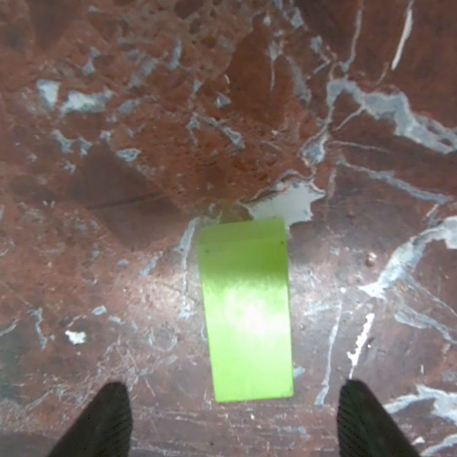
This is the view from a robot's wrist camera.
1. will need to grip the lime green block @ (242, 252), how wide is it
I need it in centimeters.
2.3 cm.
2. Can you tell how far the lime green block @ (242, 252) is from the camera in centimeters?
10.6 cm.
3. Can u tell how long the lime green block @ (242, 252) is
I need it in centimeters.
5.1 cm.
